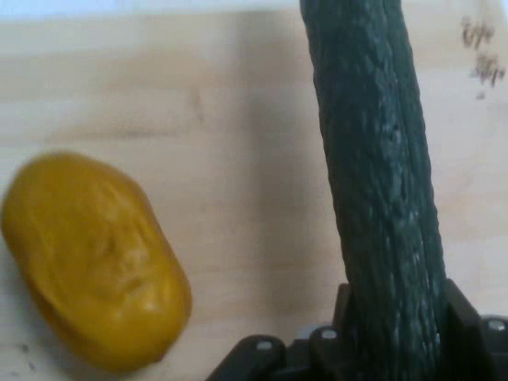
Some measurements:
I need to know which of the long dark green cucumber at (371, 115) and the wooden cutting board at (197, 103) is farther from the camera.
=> the wooden cutting board
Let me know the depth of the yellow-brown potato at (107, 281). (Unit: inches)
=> ~7.6 inches
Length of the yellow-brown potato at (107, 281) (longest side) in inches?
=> ~3.4 inches
